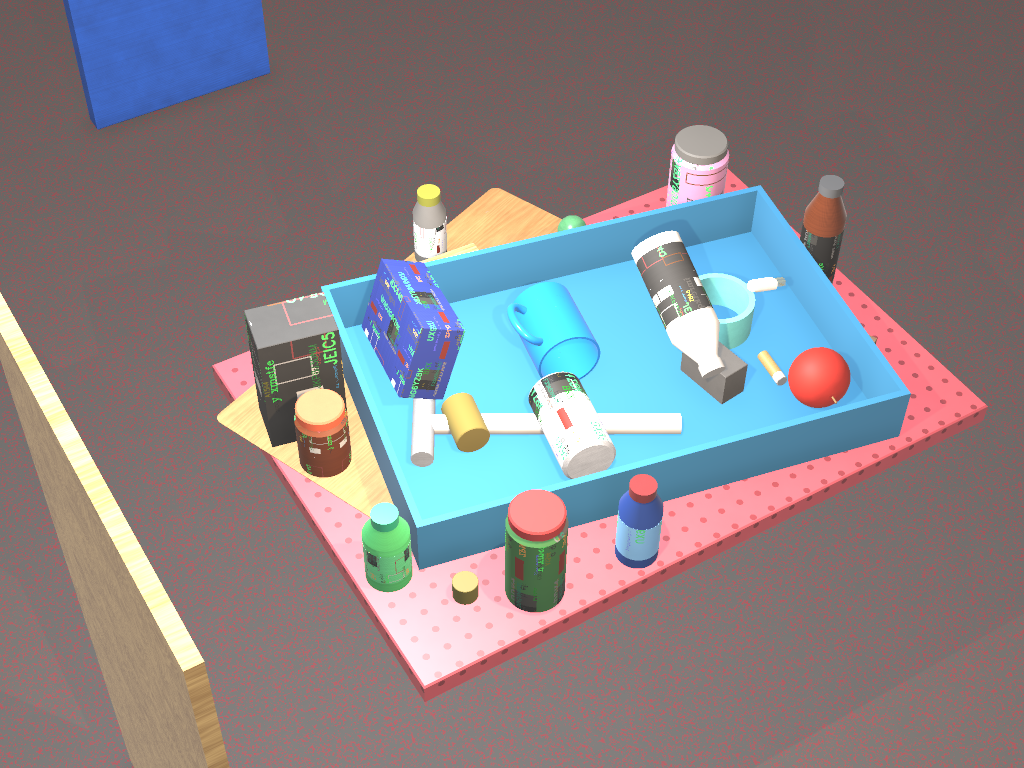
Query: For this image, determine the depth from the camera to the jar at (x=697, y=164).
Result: 2.04 m.
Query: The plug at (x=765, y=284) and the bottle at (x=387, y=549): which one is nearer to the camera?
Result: The bottle.
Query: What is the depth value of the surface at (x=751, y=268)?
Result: 2.09 m.
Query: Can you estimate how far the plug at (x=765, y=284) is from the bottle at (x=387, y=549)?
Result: 0.62 m.
